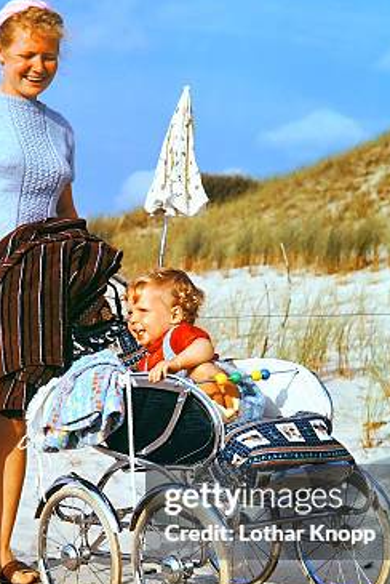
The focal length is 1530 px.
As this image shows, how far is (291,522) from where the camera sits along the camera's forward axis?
499 cm

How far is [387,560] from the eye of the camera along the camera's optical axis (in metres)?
5.09

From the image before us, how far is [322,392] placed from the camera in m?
5.34

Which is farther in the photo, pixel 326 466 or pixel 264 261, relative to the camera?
pixel 264 261

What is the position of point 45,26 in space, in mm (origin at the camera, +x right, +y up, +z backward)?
(-531, 942, -5485)

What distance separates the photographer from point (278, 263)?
587 inches

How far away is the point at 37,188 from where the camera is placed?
220 inches

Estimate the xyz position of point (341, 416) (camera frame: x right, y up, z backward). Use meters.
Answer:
(0.90, -0.77, -9.41)

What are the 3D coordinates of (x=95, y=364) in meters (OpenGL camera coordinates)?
(-0.33, -0.24, -5.04)

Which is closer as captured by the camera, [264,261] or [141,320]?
[141,320]

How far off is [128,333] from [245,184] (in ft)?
90.6

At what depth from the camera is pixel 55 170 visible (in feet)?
18.5

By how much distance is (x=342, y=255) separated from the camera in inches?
572

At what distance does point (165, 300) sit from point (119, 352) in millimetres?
379

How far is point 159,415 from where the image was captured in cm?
502

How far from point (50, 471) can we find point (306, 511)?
4141mm

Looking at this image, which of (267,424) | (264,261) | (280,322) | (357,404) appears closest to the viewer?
(267,424)

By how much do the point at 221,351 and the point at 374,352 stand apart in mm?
1276

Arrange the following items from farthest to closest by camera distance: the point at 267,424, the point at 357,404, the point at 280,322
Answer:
the point at 280,322, the point at 357,404, the point at 267,424

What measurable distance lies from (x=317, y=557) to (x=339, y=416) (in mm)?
3832

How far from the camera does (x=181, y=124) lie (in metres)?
6.18

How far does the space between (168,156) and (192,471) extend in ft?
5.05

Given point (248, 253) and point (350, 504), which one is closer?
point (350, 504)
